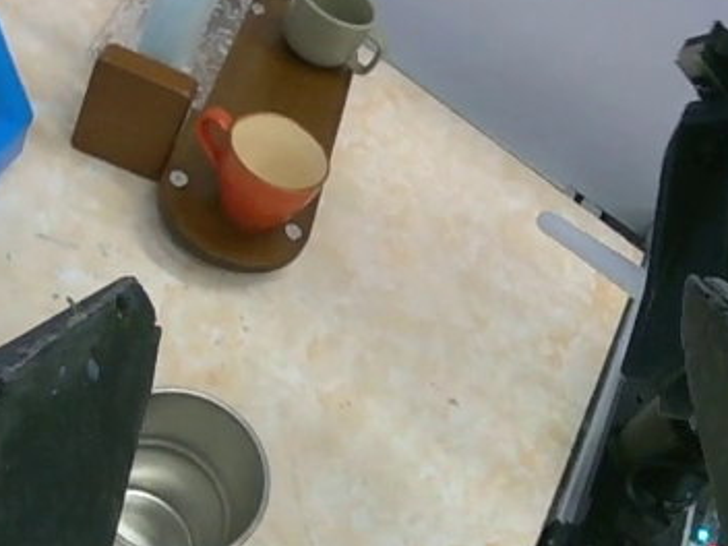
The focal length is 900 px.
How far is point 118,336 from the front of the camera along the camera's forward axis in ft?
0.44

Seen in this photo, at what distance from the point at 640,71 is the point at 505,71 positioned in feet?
0.42

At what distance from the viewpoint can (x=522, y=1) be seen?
2.590 feet

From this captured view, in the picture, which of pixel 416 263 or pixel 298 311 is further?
pixel 416 263

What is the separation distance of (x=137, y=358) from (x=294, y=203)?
39.2 centimetres

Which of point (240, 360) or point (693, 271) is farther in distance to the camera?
point (240, 360)

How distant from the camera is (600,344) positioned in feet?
2.23

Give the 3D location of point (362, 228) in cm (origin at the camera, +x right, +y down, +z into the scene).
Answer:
(0.0, -3.3, 64.5)

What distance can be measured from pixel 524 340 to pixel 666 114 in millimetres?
287

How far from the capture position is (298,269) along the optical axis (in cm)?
59.5

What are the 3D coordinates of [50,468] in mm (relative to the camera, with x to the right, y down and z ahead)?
(-37, 23, 112)

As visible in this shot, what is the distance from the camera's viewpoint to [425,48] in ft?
2.81

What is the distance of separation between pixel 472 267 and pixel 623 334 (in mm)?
136

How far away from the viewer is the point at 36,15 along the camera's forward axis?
2.082ft

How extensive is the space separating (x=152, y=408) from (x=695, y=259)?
24.9 cm

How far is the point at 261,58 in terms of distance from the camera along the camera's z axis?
66.6cm

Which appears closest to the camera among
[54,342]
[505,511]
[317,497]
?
[54,342]

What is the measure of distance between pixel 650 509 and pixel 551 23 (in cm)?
43.6

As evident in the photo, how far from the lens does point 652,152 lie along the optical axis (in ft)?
2.67

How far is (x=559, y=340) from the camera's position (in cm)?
66.1

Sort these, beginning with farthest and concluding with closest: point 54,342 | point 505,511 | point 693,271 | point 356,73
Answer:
point 356,73
point 505,511
point 693,271
point 54,342

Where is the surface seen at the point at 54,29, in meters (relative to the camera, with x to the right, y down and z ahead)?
(-0.220, -0.173, 0.635)

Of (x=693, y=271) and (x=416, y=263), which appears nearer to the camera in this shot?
(x=693, y=271)
